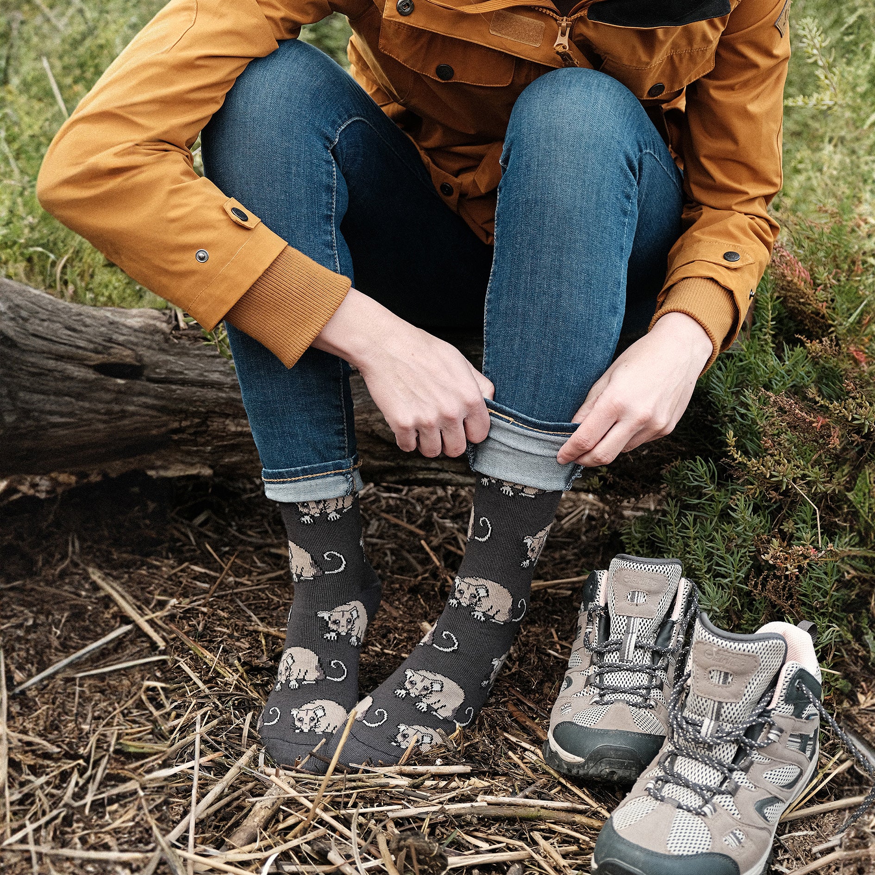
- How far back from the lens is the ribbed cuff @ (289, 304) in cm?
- ~103.8cm
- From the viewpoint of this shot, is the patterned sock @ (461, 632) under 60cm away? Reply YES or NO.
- NO
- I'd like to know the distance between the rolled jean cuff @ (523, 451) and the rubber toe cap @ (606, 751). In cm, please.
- ~27.5cm
